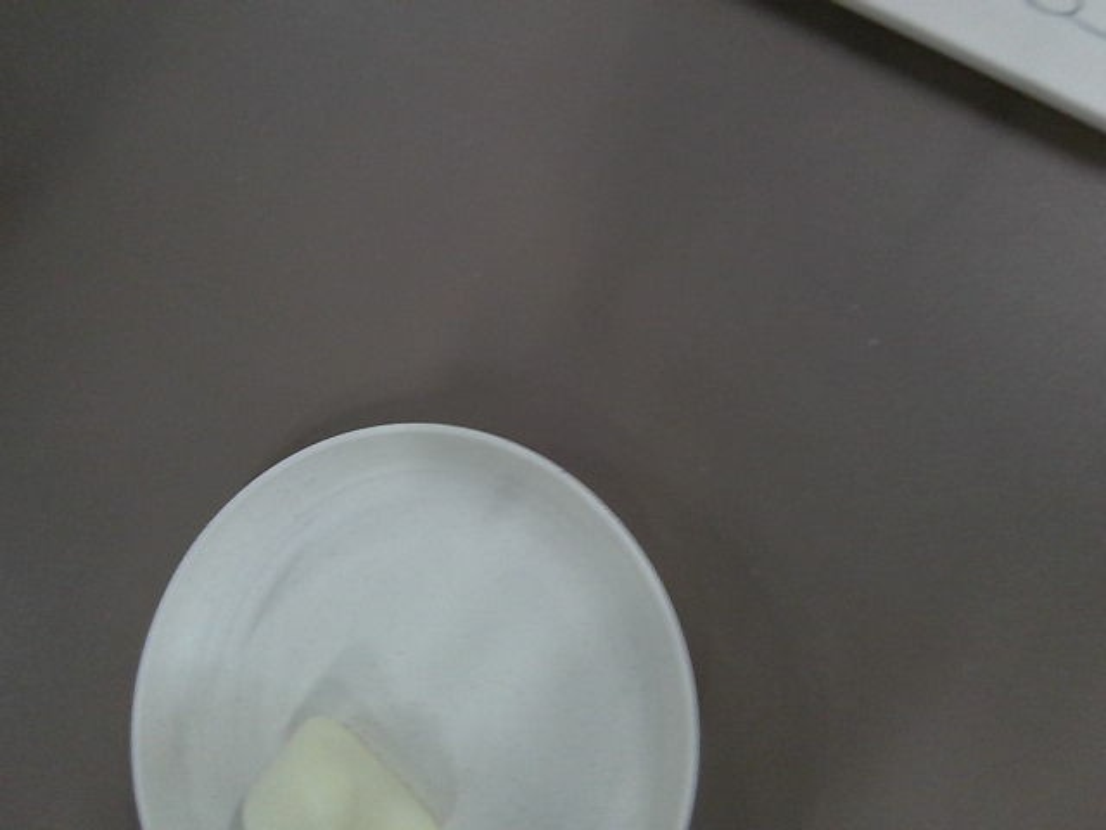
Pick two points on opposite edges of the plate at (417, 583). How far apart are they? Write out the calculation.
Actual size ~ 12.9 cm
Edges: (414, 424), (414, 792)
Size in pixels = 792 - 424 = 368 px
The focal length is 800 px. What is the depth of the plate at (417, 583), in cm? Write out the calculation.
Distance = focal length * actual size / size in pixels = 800 * 12.9 / 368 = 28.0 cm
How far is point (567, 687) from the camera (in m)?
0.276
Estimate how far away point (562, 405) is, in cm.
30.0
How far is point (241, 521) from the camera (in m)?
0.292
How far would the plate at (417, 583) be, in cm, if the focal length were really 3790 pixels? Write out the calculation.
Distance = focal length * actual size / size in pixels = 3790 * 12.9 / 368 = 132.9 cm
